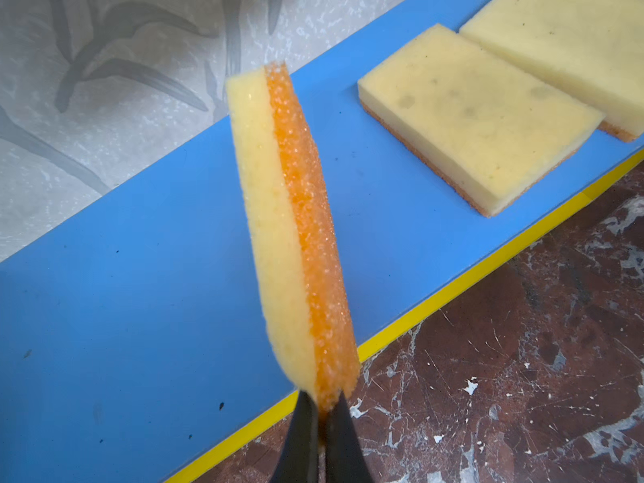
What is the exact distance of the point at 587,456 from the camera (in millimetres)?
209

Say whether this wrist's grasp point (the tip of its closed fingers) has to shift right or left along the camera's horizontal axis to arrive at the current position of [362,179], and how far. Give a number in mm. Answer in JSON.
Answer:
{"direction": "right", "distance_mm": 27}

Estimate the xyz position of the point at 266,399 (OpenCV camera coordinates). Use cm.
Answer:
(-2.9, 7.6, 14.0)

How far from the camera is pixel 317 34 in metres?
0.385

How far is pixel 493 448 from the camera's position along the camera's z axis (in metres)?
0.222

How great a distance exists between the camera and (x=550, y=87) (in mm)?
152

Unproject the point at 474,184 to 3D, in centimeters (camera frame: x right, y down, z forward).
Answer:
(8.1, -2.8, 14.3)

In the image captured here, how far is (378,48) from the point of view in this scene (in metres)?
0.221

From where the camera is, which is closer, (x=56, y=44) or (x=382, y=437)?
(x=382, y=437)

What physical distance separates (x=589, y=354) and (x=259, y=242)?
301 mm

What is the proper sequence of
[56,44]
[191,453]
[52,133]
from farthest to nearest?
[52,133]
[56,44]
[191,453]

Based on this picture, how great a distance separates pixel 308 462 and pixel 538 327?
0.275 meters

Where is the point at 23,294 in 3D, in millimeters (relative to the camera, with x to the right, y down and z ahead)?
(-225, 37, 205)

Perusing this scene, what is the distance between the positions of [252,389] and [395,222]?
118 millimetres

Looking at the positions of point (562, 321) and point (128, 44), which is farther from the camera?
point (128, 44)

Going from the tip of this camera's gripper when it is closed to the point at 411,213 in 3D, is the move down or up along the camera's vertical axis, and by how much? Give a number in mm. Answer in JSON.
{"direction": "up", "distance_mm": 67}

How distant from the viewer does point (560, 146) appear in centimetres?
13.7

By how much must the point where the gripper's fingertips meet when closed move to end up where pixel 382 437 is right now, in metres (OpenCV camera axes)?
(0.054, 0.113, 0.148)

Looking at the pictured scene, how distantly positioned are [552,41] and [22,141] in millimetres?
553

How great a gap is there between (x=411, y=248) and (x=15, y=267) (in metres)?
0.305

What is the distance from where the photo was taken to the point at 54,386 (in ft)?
0.559

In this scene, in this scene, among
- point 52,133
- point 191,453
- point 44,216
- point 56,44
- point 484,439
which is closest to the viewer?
point 191,453

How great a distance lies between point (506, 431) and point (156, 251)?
306 mm

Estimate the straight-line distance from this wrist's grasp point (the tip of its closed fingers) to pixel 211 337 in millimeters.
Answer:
91

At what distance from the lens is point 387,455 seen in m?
0.236

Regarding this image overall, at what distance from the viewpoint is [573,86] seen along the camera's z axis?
15.0 centimetres
